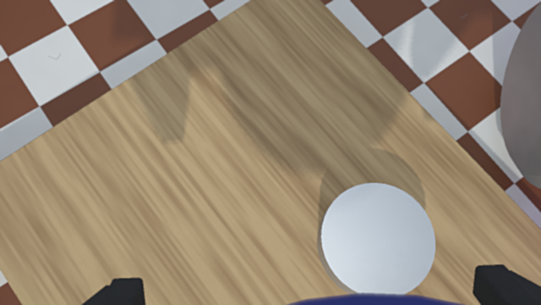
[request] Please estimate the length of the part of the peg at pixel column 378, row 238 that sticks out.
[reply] about 0.9 centimeters
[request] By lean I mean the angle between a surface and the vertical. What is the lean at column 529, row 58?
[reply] about 0 deg
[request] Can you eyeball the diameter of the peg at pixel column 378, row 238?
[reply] about 3.4 centimeters
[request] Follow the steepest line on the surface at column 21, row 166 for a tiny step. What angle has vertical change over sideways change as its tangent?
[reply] about 0 deg
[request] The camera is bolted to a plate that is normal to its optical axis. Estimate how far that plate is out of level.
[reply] about 20 deg
